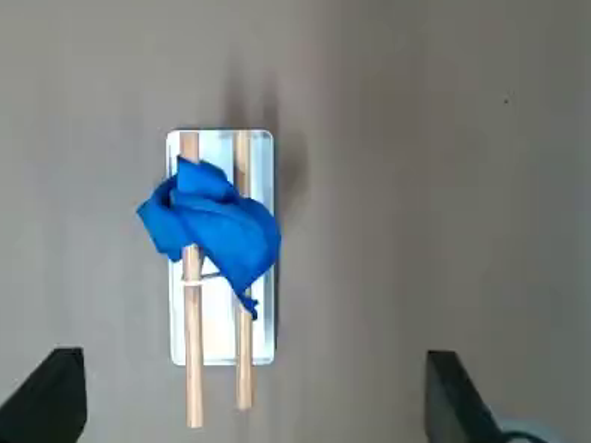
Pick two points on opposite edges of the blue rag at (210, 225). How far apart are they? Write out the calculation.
Physical span ≈ 11.0 cm
Edges: (157, 187), (269, 267)
Span in pixels = √((269 - 157)² + (267 - 187)²) = 138 px
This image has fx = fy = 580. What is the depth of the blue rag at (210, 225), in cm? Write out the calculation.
Depth = focal length · physical span / span in pixels = 580 · 11.0 / 138 = 46.2 cm
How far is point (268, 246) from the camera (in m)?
0.472
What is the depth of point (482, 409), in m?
0.110
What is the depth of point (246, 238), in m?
0.454
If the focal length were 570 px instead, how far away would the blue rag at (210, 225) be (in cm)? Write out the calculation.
Depth = focal length · physical span / span in pixels = 570 · 11.0 / 138 = 45.4 cm
